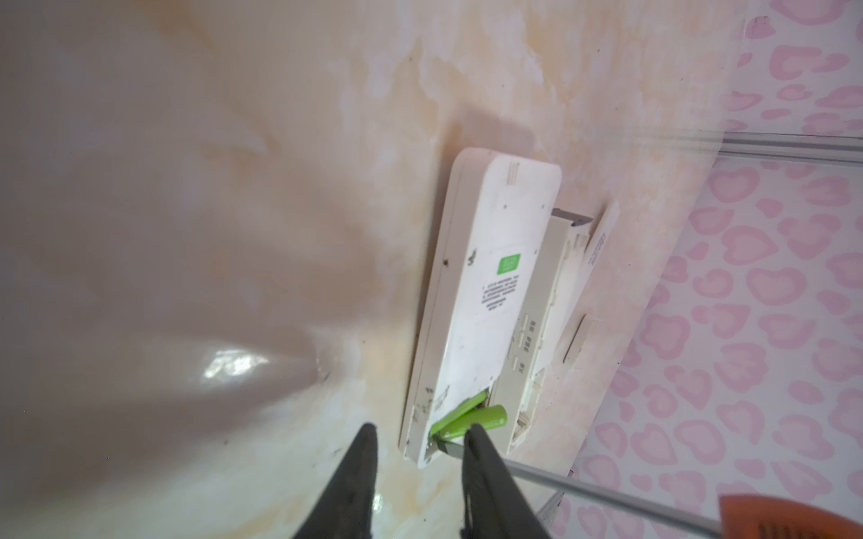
To face the white remote control at [490, 289] head-on, the hand should translate 0.030 m to the right and 0.026 m up.
The approach depth from the fingertips to the white remote control at [490, 289] is about 0.044 m.
